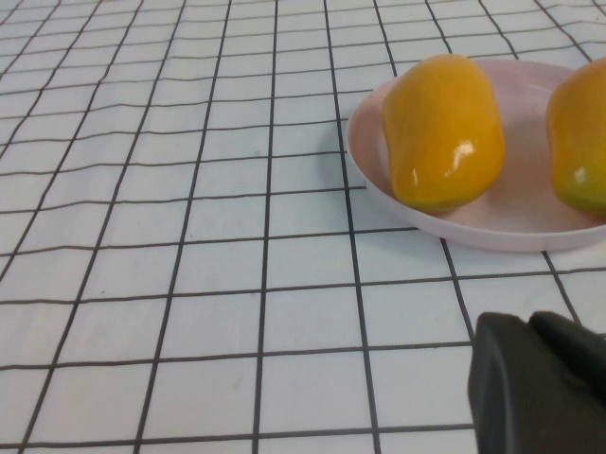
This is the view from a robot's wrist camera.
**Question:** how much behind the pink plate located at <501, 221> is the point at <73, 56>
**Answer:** The point at <73, 56> is 21.9 centimetres farther back.

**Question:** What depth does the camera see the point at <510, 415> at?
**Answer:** That's 7.6 centimetres.

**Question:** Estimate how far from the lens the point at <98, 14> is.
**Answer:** Somewhere near 60.0 centimetres.

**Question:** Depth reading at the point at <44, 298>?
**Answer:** Around 30.8 centimetres.

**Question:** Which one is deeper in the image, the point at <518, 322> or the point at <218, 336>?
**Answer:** Farther: the point at <218, 336>

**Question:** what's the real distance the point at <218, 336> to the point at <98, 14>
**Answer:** Straight line: 45.9 centimetres.

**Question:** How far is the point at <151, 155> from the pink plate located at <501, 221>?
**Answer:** Best guess: 23.4 centimetres.

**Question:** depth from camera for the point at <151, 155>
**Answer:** About 39.8 centimetres.

